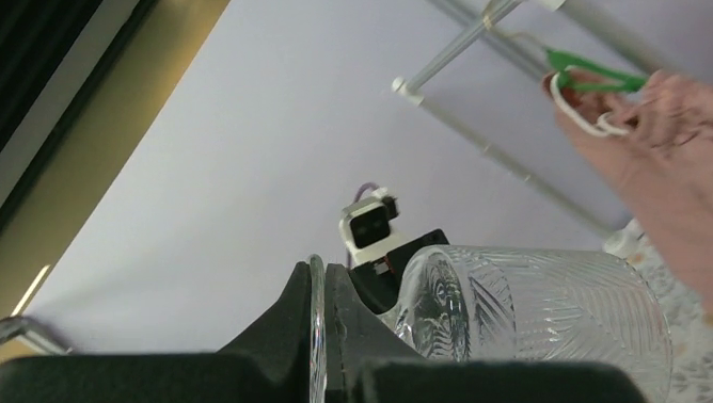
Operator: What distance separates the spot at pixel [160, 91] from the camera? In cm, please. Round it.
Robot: approx. 233 centimetres
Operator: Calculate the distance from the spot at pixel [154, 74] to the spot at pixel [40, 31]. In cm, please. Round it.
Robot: approx. 52 centimetres
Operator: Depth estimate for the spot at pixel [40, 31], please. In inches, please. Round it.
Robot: approx. 78 inches
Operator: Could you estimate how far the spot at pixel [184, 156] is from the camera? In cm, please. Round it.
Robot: approx. 91 centimetres
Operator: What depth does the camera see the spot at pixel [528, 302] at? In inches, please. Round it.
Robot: approx. 6 inches
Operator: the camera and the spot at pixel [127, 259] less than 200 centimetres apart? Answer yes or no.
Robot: yes
